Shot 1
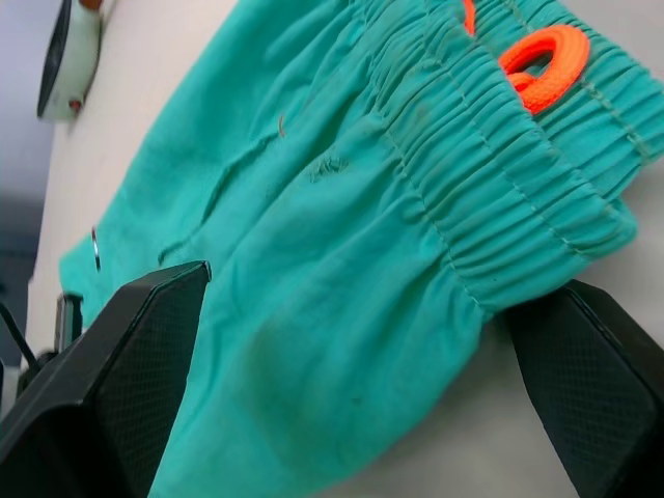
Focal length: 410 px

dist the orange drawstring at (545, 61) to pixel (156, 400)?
Approx. 97mm.

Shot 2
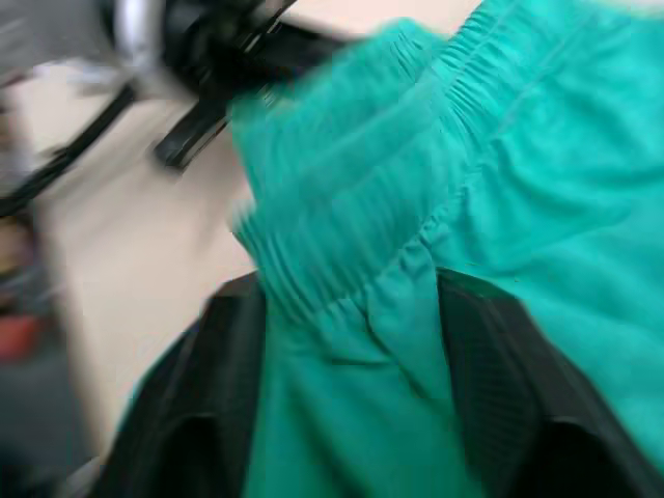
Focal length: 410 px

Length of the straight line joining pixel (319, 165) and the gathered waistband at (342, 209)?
Approx. 12mm.

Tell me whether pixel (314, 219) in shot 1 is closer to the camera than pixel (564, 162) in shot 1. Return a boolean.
False

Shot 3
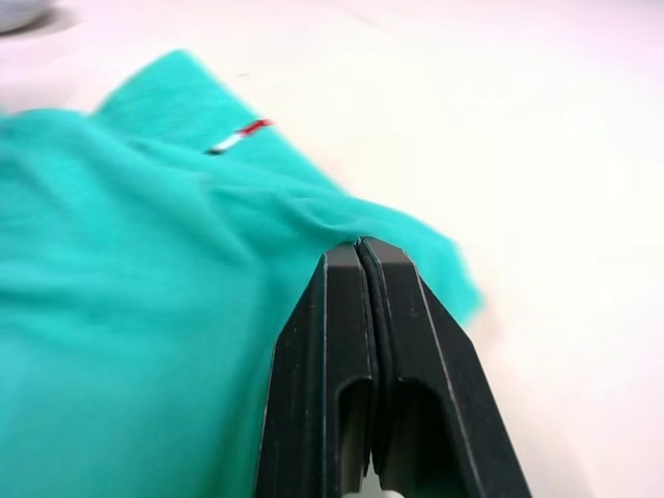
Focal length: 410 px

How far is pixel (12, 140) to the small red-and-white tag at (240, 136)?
Approx. 81mm.

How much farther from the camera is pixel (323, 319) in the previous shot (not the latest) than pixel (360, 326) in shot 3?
28mm.

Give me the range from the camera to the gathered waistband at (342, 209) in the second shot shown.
Approx. 92mm.

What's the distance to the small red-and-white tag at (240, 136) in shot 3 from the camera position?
Approx. 166mm.

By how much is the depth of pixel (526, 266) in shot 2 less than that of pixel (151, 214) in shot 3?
26mm.

